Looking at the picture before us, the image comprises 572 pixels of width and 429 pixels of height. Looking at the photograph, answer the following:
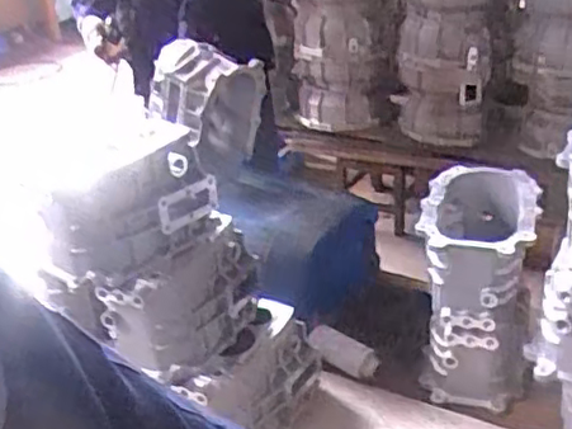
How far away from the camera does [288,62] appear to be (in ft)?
9.59

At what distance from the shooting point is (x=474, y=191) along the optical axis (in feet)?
4.43

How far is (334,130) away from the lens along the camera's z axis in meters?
2.68

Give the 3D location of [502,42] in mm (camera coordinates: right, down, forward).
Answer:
(653, -517, 2324)

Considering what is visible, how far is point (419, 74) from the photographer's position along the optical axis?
2434mm

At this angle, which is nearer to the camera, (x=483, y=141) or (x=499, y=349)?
(x=499, y=349)

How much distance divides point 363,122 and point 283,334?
1522 mm

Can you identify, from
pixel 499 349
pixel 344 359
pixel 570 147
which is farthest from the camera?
pixel 344 359

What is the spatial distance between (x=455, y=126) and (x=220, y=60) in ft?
4.07

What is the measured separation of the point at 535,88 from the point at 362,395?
1.38m

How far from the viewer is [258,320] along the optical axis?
4.158 feet

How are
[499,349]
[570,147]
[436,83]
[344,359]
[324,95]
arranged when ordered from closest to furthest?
[570,147] → [499,349] → [344,359] → [436,83] → [324,95]

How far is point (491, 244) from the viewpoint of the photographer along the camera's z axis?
111.6cm

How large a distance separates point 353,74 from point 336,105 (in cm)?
13.9

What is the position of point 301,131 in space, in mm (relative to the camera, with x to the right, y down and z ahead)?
(56, -302, 2826)

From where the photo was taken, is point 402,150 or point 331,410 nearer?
point 331,410

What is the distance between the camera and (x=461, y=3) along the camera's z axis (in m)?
2.28

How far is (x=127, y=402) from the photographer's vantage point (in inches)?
11.51

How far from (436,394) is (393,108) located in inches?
59.46

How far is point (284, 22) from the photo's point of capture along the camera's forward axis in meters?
2.62

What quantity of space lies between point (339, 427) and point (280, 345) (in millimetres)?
171

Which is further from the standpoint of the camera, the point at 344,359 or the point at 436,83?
the point at 436,83

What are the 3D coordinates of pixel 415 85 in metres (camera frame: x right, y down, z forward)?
(0.417, -0.414, 2.489)
